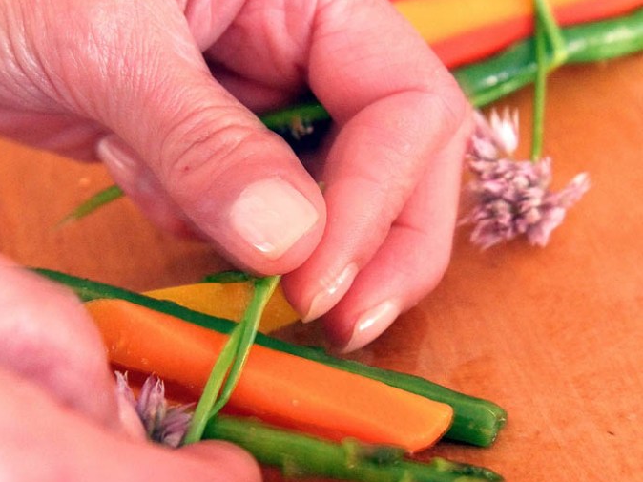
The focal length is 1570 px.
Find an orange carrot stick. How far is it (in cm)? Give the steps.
Position in the image: (270, 381)
Endpoints: (86, 307), (443, 433)
Size in the image = √((443 − 86)² + (433 − 307)²) = 379 px
Actual size ≈ 6.2 cm
Depth = focal length × actual size ÷ size in the image = 1570 × 6.2 ÷ 379 = 25.7 cm
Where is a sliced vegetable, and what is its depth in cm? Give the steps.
Position in the image: (462, 405)
Endpoints: (40, 268), (505, 421)
Size in the image = √((505 − 40)² + (421 − 268)²) = 490 px
Actual size ≈ 8.2 cm
Depth = focal length × actual size ÷ size in the image = 1570 × 8.2 ÷ 490 = 26.3 cm
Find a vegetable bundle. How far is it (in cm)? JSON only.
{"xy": [327, 414], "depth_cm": 25.5}
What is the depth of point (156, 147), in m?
0.266
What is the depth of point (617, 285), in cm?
28.8
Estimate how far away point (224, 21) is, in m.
0.308
